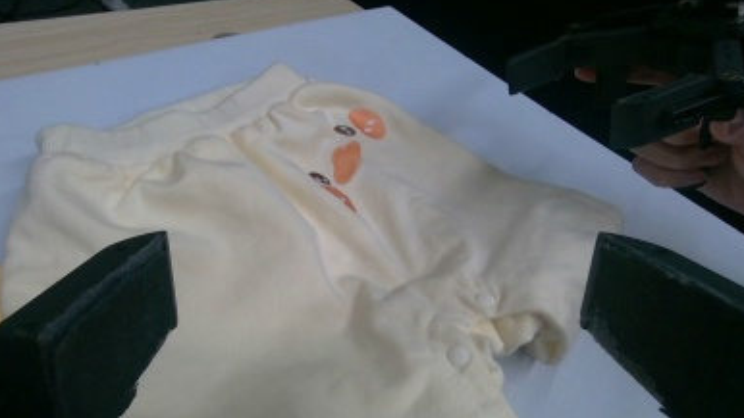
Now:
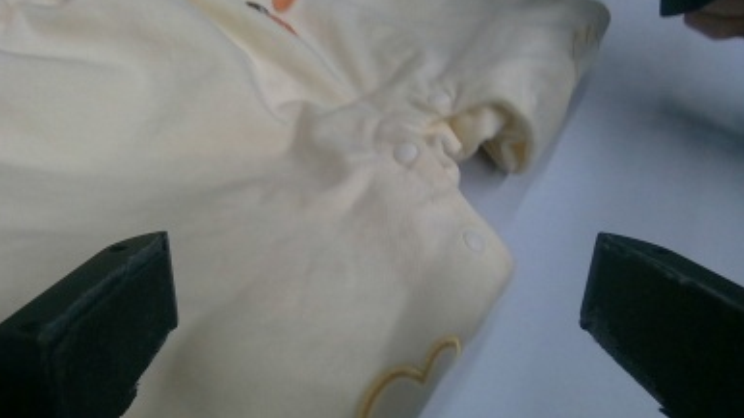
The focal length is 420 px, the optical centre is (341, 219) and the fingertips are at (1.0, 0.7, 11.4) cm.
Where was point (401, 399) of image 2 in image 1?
out of view
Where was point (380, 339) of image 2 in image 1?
out of view
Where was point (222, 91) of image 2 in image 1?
[295, 269]
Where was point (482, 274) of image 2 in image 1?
out of view
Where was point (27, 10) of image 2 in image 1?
[143, 186]
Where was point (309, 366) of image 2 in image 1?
out of view
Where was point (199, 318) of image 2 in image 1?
out of view
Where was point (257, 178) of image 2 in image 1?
[320, 360]
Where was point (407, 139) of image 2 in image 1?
[460, 342]
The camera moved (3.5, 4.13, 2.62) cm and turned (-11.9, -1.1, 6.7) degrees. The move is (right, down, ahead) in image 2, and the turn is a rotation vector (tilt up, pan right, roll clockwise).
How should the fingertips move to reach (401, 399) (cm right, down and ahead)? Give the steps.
Same point in image 1: out of view, so can't triangulate
Depth by eye ≈ 12.9 cm
Right of the camera = (x - centre x) × depth / focal length = (401 - 341) × 12.9 / 420 = 1.8 cm
Down from the camera = (y - centre y) × depth / focal length = (399 - 219) × 12.9 / 420 = 5.5 cm
Offset = (right, down, depth) - fingertips = (1.8, 5.5, 12.9) - (1.0, 0.7, 11.4) = (0.8, 4.8, 1.5) cm
Would closing now pinch that exact spot? no
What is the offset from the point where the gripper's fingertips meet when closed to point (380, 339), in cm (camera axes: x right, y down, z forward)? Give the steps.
Same point in image 1: out of view, so can't triangulate
Depth by eye ≈ 13.3 cm
Right of the camera = (x - centre x) × depth / focal length = (380 - 341) × 13.3 / 420 = 1.2 cm
Down from the camera = (y - centre y) × depth / focal length = (339 - 219) × 13.3 / 420 = 3.8 cm
Offset = (right, down, depth) - fingertips = (1.2, 3.8, 13.3) - (1.0, 0.7, 11.4) = (0.2, 3.1, 1.9) cm
Would closing now pinch that exact spot? no
